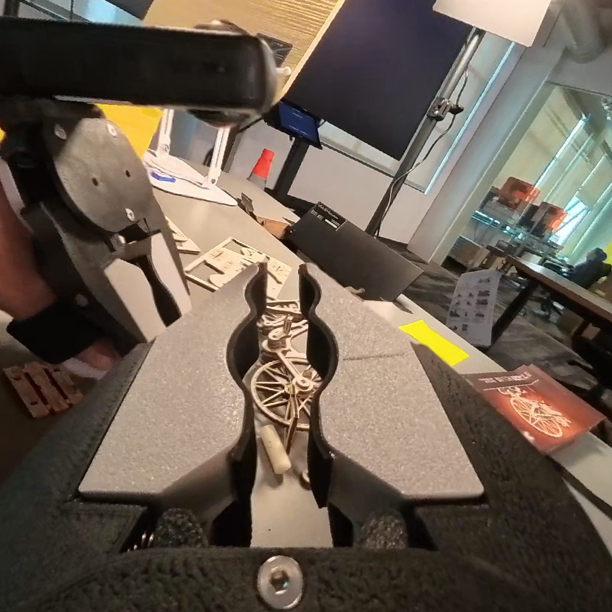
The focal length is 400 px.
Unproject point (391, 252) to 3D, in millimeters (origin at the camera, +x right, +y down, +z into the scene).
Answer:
(132, -86, 645)

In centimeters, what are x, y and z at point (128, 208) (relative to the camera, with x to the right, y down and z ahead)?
(-8.2, -4.5, 17.9)

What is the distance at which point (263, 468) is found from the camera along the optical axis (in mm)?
216

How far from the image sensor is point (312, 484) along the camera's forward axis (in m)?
0.218

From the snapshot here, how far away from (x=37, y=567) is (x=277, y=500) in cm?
16.2

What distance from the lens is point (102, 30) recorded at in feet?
0.429

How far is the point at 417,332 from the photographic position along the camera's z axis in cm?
53.0

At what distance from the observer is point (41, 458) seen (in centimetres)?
6.8

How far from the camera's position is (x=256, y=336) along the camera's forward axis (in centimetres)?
10.9

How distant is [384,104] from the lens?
81.34 inches

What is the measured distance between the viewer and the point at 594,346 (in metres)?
2.477

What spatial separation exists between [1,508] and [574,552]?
0.278ft

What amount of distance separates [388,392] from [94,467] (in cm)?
5.6

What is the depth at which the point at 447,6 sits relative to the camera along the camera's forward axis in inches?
27.45

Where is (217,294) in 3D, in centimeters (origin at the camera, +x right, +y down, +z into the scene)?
(-2.6, -0.3, 11.3)
